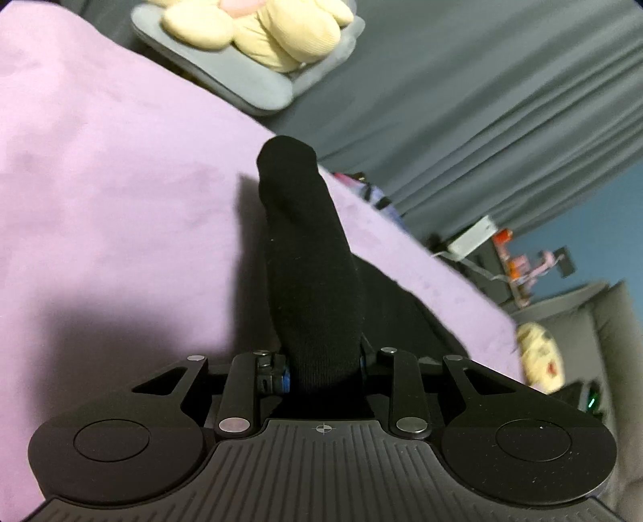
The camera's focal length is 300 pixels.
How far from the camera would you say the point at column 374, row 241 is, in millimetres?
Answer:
The point at column 374, row 241 sits about 416 millimetres away.
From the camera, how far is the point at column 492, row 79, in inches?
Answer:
The camera is 32.7 inches from the point at column 492, row 79.
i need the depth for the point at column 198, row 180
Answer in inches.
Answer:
I'd estimate 9.1 inches.
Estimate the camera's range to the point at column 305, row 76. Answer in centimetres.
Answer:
About 62.3 centimetres from the camera.
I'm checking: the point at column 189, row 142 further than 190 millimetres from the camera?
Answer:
yes
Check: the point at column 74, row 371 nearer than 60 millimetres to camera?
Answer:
no
